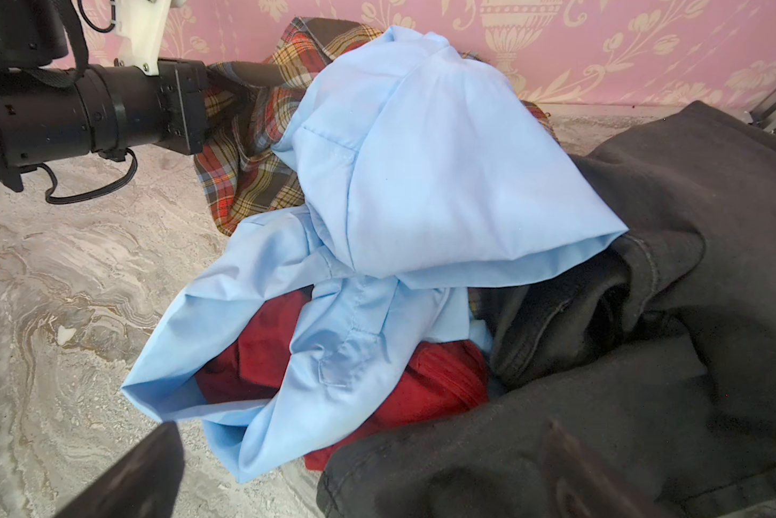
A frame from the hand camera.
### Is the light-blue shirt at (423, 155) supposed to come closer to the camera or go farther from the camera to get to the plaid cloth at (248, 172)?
Farther.

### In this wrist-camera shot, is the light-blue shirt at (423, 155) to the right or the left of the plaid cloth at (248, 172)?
Right.

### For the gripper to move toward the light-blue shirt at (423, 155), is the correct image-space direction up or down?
Up.

